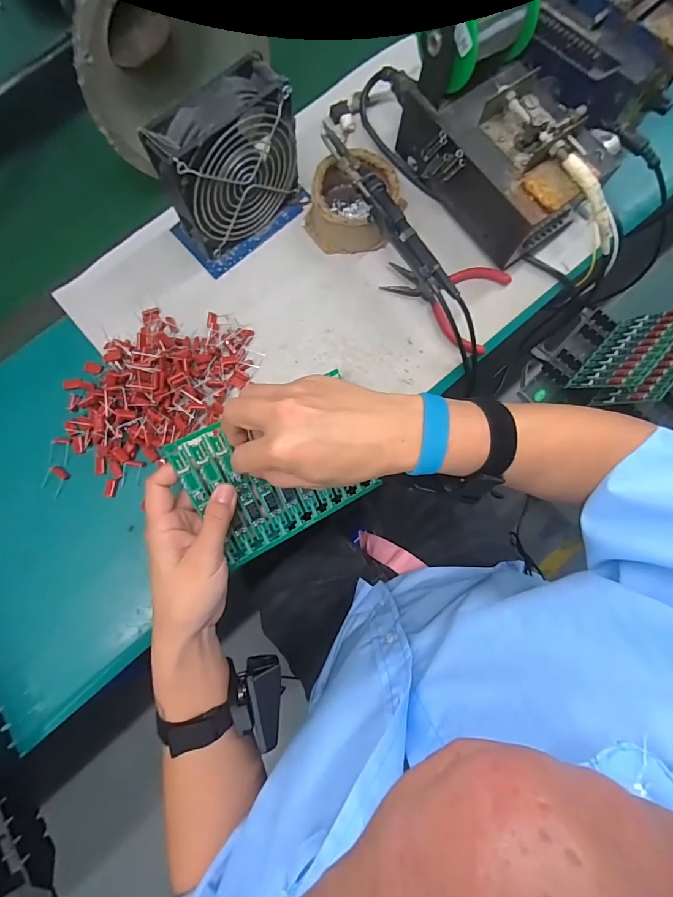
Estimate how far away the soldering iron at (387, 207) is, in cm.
38.1
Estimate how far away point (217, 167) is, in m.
0.354
